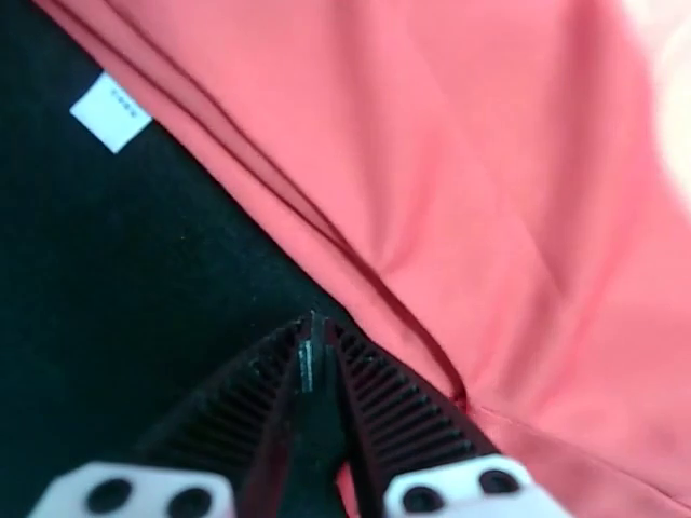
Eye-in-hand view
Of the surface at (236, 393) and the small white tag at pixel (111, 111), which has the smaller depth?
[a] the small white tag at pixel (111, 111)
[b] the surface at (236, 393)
[b]
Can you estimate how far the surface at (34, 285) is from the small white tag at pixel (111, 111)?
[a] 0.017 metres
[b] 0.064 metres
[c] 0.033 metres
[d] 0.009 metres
[b]
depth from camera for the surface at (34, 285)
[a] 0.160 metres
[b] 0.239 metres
[a]
